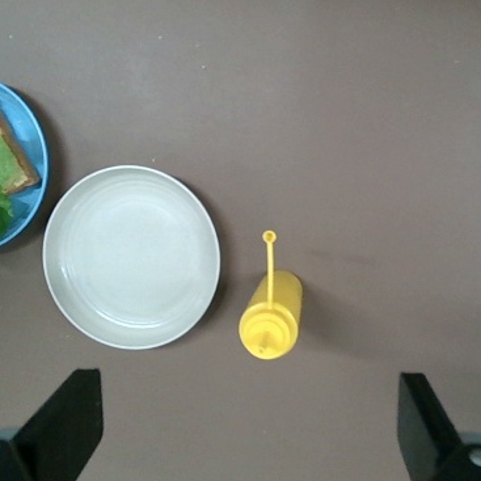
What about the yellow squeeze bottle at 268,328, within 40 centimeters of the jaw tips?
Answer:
Yes
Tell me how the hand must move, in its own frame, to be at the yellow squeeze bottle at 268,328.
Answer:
Left by 0.3 centimeters, then down by 7.3 centimeters, then forward by 23.8 centimeters
